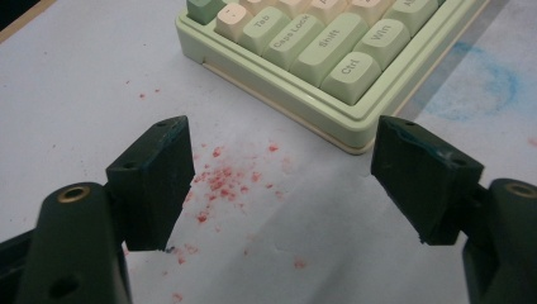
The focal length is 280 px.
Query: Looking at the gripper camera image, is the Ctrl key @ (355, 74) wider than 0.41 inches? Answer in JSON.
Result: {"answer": true}
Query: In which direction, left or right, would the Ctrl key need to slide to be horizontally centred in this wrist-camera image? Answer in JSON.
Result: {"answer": "left"}
